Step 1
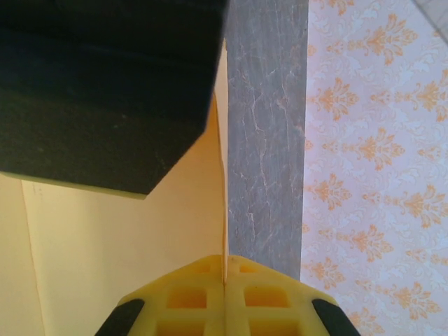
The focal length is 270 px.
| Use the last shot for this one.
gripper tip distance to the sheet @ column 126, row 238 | 8.3 centimetres. |
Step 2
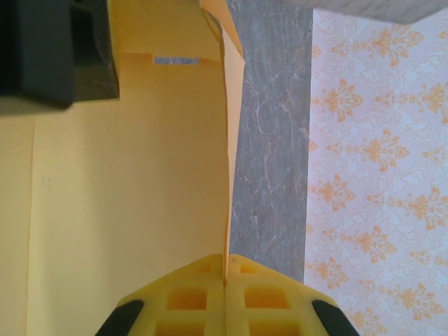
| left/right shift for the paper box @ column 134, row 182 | Left by 5.1 centimetres. |
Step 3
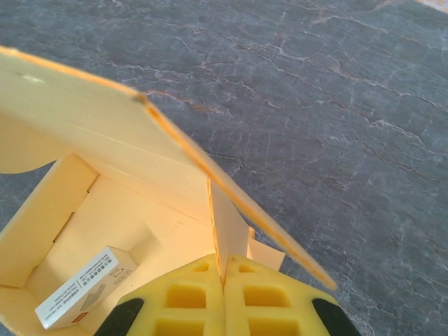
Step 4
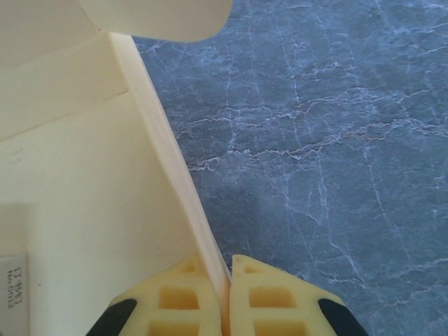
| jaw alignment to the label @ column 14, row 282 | Left by 8.1 centimetres; down by 1.2 centimetres. |
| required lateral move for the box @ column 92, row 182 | Left. |
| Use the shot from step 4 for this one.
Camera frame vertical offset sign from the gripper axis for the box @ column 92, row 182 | Up. |
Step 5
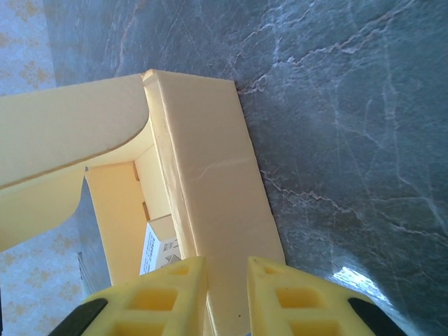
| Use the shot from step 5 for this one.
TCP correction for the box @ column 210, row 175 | Left by 0.7 centimetres; up by 2.3 centimetres. |
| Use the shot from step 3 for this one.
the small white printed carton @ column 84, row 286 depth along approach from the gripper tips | 4.9 centimetres. |
